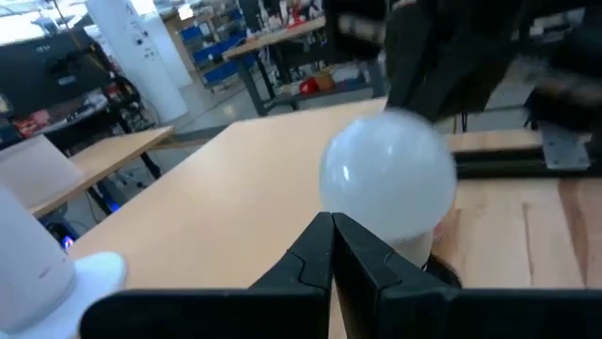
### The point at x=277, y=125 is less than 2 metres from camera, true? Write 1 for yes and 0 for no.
1

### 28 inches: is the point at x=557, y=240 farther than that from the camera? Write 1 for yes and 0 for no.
0

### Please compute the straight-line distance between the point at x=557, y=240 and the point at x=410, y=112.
about 361 millimetres

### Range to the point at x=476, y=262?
about 393 millimetres

